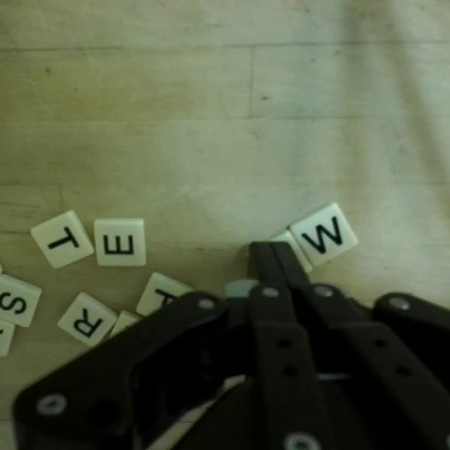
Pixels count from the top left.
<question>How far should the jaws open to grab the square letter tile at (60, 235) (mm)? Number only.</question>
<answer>19</answer>
